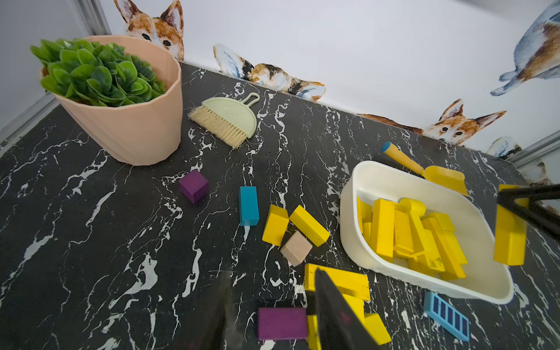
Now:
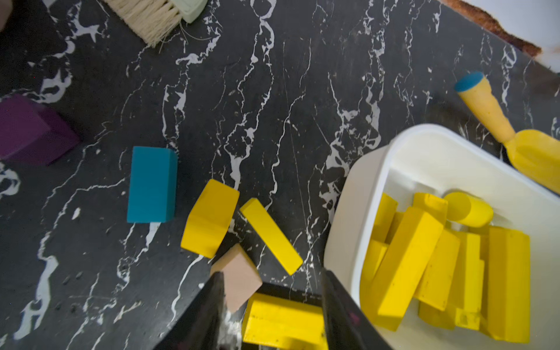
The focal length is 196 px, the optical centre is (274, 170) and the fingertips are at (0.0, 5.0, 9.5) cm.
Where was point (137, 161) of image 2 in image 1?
[242, 192]
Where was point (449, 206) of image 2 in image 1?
[401, 206]
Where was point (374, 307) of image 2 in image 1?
[374, 248]
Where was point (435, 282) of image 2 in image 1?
[402, 236]
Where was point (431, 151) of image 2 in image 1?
[376, 175]
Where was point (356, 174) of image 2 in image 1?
[343, 194]
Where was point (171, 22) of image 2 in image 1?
[243, 139]
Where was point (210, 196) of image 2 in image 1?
[274, 211]
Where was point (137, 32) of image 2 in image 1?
[229, 144]
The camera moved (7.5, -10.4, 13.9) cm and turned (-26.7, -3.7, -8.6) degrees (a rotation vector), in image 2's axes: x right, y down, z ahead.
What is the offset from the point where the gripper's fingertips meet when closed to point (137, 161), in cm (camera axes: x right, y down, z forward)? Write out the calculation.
Match in image 1: (242, 192)
Lens distortion: small
Corrected for the turn = (242, 192) rotated by (26.7, 3.7, 8.6) degrees = (258, 94)
Shift in x = 258 - 137 = 121 px
Pixels from centre = 258 - 274 = -16 px
Depth = (focal length × move right - pixels from centre × move ahead) / shift = (196 × 7.5 - (-16) × 13.9) / 121 = (1470 - (-222.4)) / 121 = 1692.4 / 121 = 14.0 cm
Right of the camera = (x - centre x) × depth / focal length = (137 - 274) × 14.0 / 196 = -9.8 cm
Down from the camera = (y - centre y) × depth / focal length = (161 - 170) × 14.0 / 196 = -0.6 cm
From the fingertips = (right, down, depth) - fingertips = (-9.8, -0.6, 14.0) - (0.0, 5.0, 9.5) = (-9.8, -5.6, 4.5) cm
Between the fingers? no
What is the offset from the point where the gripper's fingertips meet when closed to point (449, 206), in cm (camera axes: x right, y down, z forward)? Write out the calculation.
Match in image 1: (401, 206)
Lens distortion: small
Corrected for the turn = (401, 206) rotated by (26.7, 3.7, 8.6) degrees = (420, 134)
Shift in y = 134 - 206 = -72 px
Pixels from centre = 134 - 170 = -36 px
Depth = (focal length × move down - pixels from centre × move ahead) / shift = (196 × (-10.4) - (-36) × 13.9) / (-72) = (-2038.4 - (-500.4)) / (-72) = -1538 / (-72) = 21.4 cm
Right of the camera ≈ 19.3 cm
Down from the camera ≈ 3.7 cm
From the fingertips = (right, down, depth) - fingertips = (19.3, 3.7, 21.4) - (0.0, 5.0, 9.5) = (19.3, -1.3, 11.9) cm
Between the fingers? no
